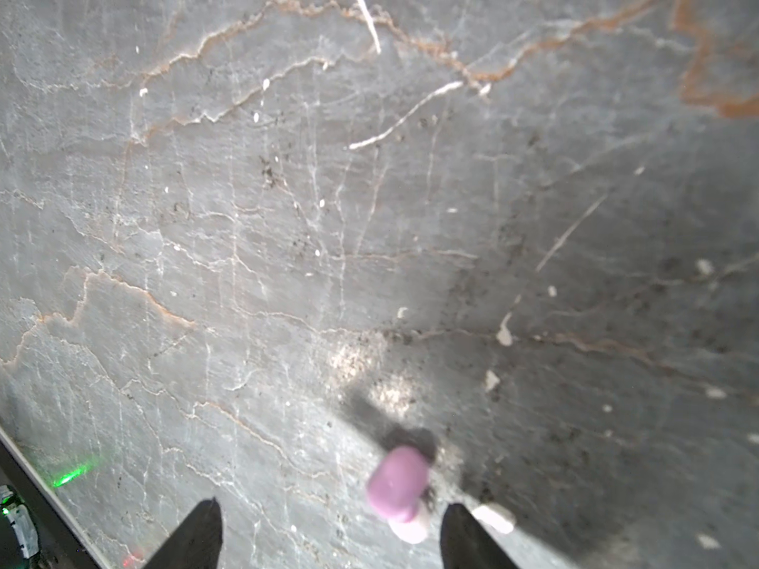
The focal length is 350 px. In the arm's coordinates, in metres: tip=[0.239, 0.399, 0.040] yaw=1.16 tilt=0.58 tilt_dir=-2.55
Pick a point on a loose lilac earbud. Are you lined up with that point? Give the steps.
Loose lilac earbud: at (398, 485)
Where the gripper would land: (373, 472)
Offset right in the picture: about 0.009 m
Offset up in the picture: about 0.000 m
Picture right, in the arm's axes = (cos(yaw), sin(yaw)) = (cos(1.16), sin(1.16)) = (0.399, 0.917)
Picture up, in the arm's axes = (-sin(yaw), cos(yaw)) = (-0.917, 0.399)
Move = offset right * picture right + offset up * picture up = 0.009 * (0.399, 0.917) + 0.000 * (-0.917, 0.399) = (0.004, 0.008) m
Target = tip + move = (0.239, 0.399) + (0.004, 0.008) = (0.243, 0.407) m
Length of the move = sqrt(0.004^2 + 0.008^2) = 0.009 m
Lined up (within 0.02 m)? 0.009 < 0.02, so yes
